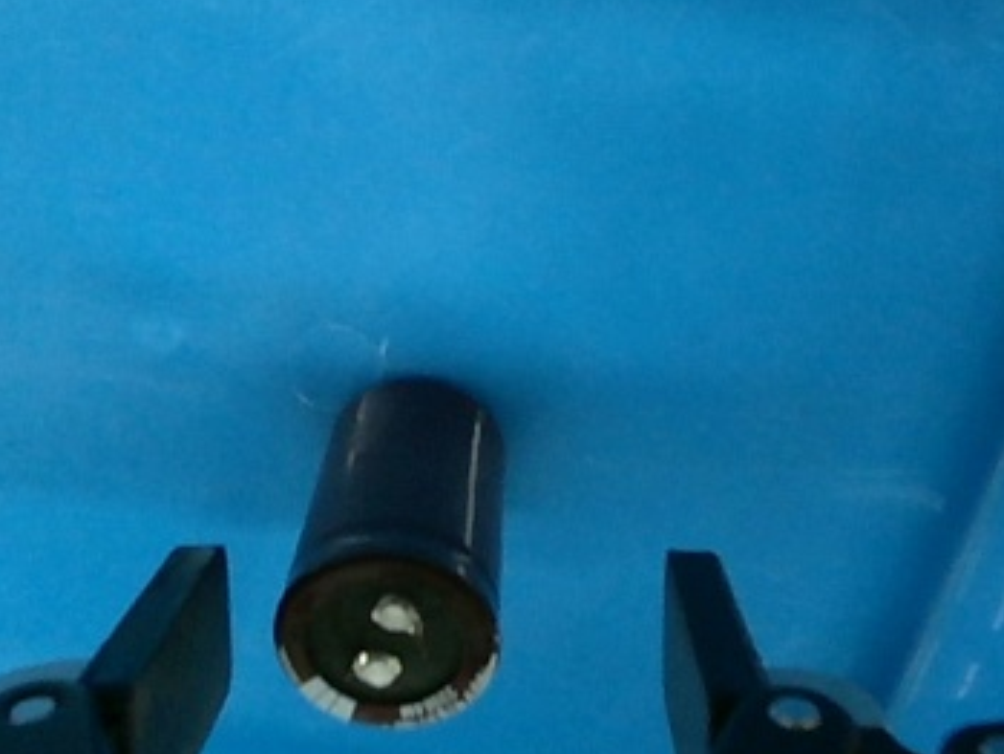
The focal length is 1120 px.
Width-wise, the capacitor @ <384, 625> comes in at 1.1 inches.
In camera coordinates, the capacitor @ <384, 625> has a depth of 5.6 inches.
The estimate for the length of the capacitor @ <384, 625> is 2.0 inches.
